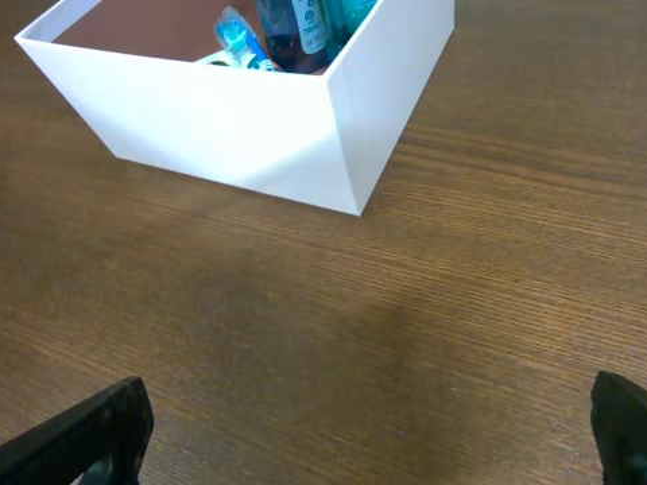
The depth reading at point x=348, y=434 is 18.8 cm.
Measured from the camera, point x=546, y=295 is 19.9 cm away.
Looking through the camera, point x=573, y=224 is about 21.6 cm away.
